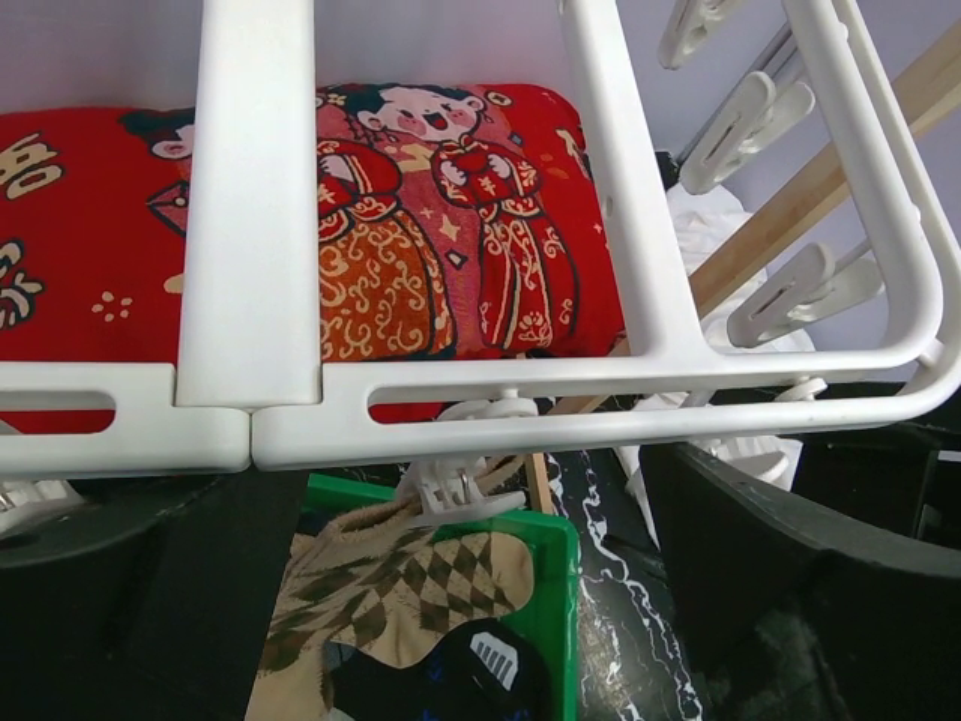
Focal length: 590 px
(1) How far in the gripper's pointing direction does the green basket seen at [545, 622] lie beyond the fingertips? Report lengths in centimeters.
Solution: 7.7 centimetres.
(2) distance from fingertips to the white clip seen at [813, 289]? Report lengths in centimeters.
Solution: 11.9 centimetres in a straight line.
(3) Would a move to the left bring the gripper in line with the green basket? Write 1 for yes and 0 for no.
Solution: 0
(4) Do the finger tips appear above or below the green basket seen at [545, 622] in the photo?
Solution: The finger tips appear above the green basket seen at [545, 622] in the photo.
